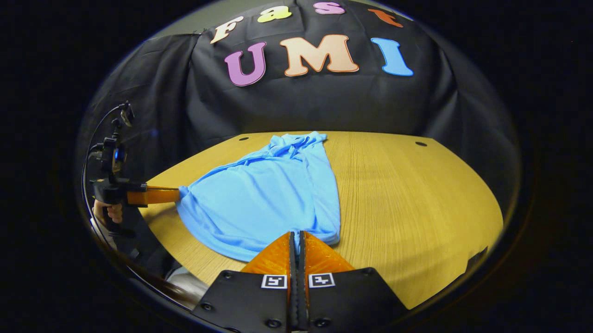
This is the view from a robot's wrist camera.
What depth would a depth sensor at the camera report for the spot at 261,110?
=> ~71.9 cm
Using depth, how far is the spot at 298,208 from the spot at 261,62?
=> ~80.8 cm
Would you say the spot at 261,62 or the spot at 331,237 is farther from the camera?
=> The spot at 261,62
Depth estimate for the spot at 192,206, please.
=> ~22.6 cm
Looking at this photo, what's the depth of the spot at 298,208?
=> ~23.3 cm
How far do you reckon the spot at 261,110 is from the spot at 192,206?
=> ~66.3 cm
